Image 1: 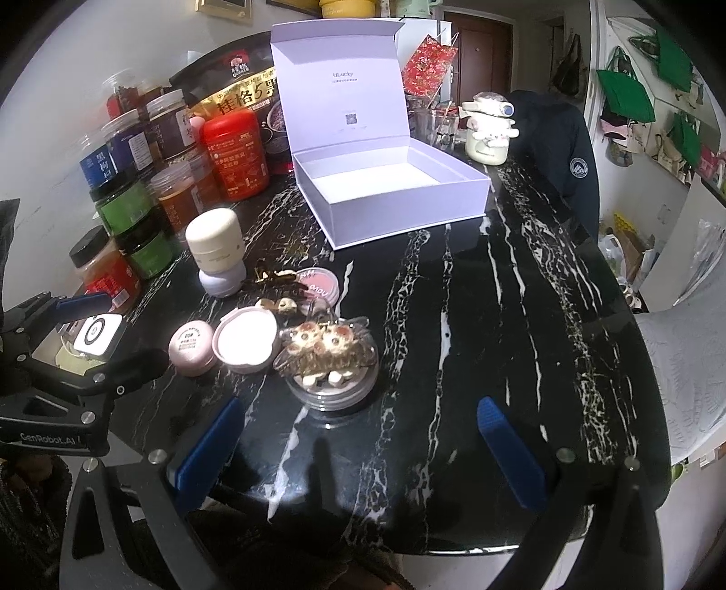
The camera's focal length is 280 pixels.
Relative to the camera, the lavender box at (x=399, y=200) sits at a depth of 28 centimeters.
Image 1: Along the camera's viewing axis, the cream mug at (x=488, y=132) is 41 centimeters out.
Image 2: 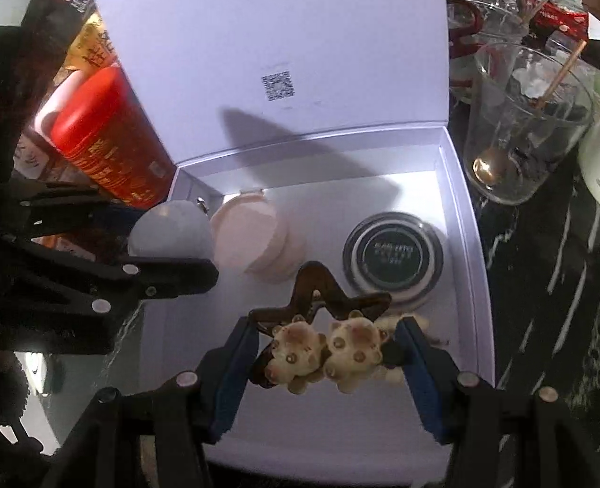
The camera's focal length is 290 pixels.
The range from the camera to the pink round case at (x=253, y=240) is 19 centimeters.
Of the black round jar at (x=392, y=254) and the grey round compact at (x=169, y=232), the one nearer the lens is the grey round compact.
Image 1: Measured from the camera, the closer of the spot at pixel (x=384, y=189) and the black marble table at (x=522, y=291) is the black marble table at (x=522, y=291).
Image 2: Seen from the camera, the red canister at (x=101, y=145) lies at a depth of 20 centimeters.
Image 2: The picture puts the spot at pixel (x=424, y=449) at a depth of 14 centimeters.
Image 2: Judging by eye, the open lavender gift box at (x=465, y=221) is 15 centimeters from the camera.
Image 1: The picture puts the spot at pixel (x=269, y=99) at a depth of 34 centimeters.
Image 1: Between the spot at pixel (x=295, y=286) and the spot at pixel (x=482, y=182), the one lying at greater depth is the spot at pixel (x=482, y=182).
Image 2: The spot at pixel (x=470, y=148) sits 18 centimeters from the camera.
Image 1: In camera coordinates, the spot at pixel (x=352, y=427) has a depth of 17 centimeters.
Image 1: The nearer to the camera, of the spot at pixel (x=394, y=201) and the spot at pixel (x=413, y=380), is the spot at pixel (x=413, y=380).
